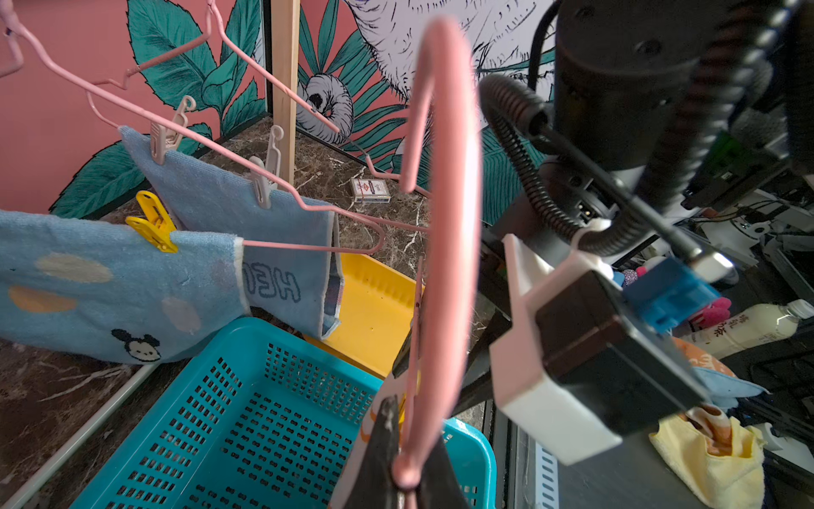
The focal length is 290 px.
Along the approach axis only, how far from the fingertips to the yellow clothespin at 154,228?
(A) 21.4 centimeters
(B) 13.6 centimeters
B
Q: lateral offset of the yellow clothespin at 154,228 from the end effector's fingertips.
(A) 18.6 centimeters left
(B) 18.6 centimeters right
A
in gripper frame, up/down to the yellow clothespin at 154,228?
0.2 centimeters up
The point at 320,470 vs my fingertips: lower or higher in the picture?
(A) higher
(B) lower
B
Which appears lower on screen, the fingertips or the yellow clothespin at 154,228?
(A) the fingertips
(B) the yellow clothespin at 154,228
A
